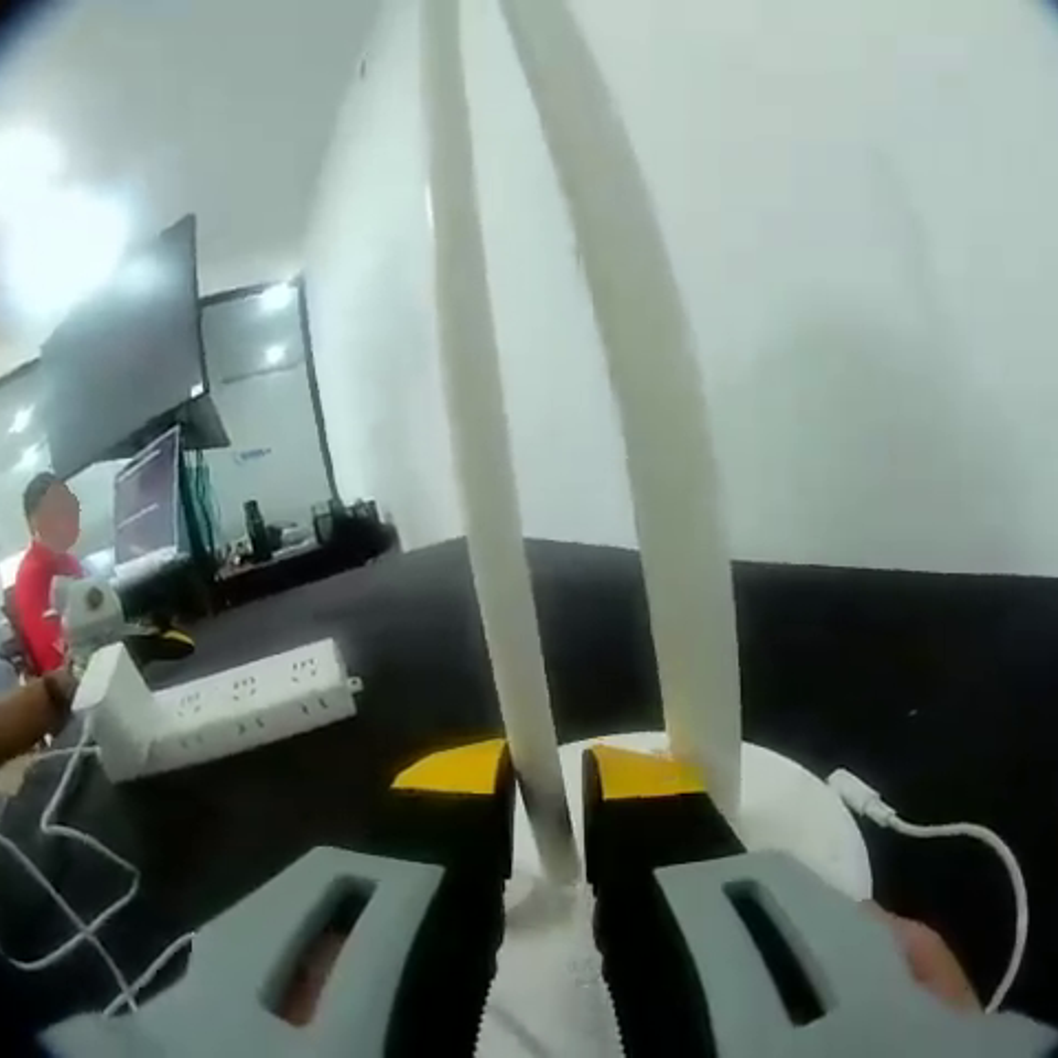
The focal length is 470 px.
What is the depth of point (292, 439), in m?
2.43
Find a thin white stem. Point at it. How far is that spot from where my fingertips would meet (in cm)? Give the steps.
Where the fingertips would meet: at (587, 721), depth ~ 12.8 cm
Thin white stem: at (479, 444), depth ~ 8.2 cm
Forward = object depth - fingertip depth = 8.2 - 12.8 = -4.6 cm
Right of the fingertips ~ -2.4 cm
Down from the fingertips ~ -7.1 cm
Distance = sqrt(forward**2 + right**2 + down**2) = sqrt((-4.6)**2 + (-2.4)**2 + (-7.1)**2) = 8.8 cm
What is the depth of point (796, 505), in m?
0.35
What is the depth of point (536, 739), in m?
0.09
